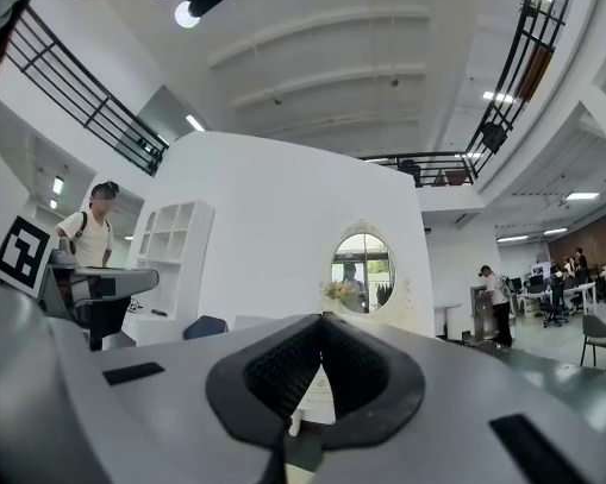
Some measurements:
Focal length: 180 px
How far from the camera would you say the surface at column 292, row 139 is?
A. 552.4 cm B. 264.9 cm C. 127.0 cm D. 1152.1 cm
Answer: A.
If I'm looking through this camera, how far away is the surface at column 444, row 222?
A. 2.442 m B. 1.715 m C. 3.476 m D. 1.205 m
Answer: C.
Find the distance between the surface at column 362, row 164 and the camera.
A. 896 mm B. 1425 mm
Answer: B.
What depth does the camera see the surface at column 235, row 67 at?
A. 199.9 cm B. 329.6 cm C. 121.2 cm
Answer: B.
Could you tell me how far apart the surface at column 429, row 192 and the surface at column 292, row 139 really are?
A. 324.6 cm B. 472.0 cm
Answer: B.
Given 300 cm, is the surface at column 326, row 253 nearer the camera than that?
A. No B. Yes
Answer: B.
